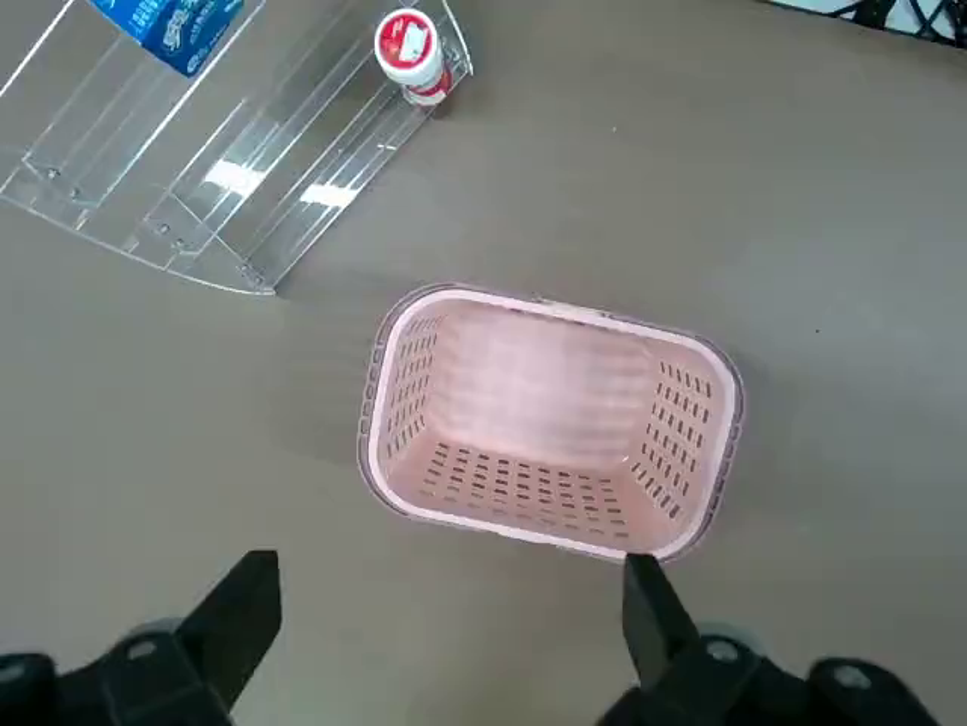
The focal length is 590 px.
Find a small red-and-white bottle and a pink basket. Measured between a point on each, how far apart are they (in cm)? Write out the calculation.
Small red-and-white bottle: at (408, 53), depth ≈ 48.4 cm
Pink basket: at (544, 310), depth ≈ 46.5 cm
Gap across the image ≈ 24.2 cm
Depth gap = 48.4 - 46.5 = 1.9 cm
Distance = √(gap across the image² + depth gap²) = √(24.2² + 1.9²) = 24.3 cm
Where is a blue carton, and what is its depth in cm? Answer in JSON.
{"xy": [166, 23], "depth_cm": 36.9}
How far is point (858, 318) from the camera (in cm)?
61.9
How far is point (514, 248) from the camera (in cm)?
62.4
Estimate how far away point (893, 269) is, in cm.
61.0
